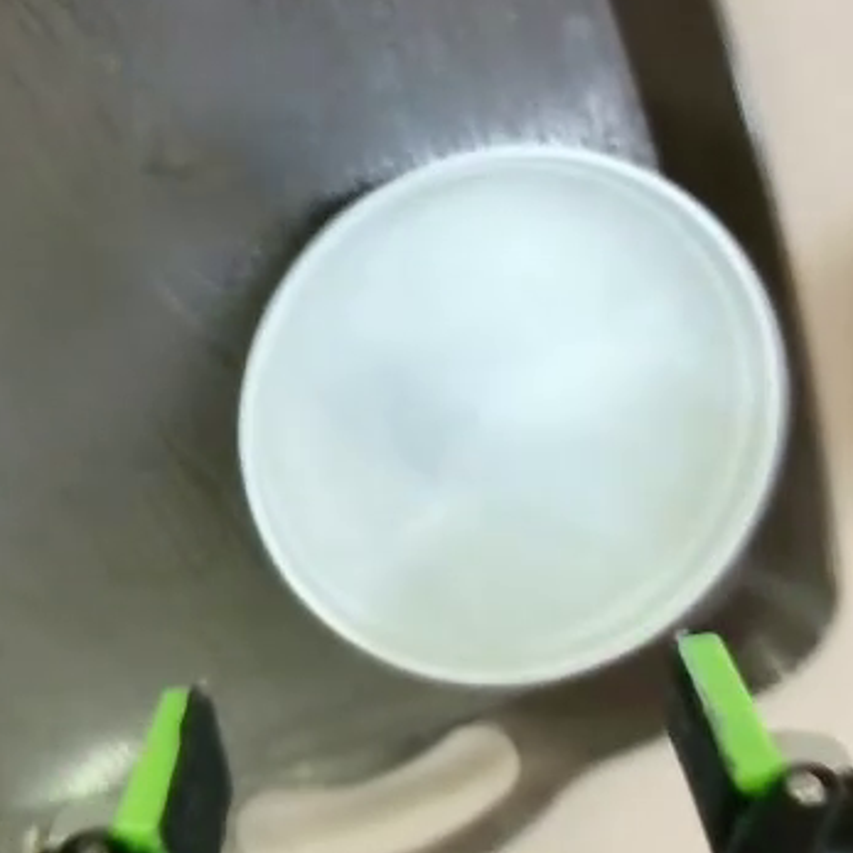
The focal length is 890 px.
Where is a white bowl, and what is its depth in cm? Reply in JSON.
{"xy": [514, 401], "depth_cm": 22.6}
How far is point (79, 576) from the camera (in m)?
0.22
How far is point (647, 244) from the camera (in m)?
0.19
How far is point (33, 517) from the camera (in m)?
0.22
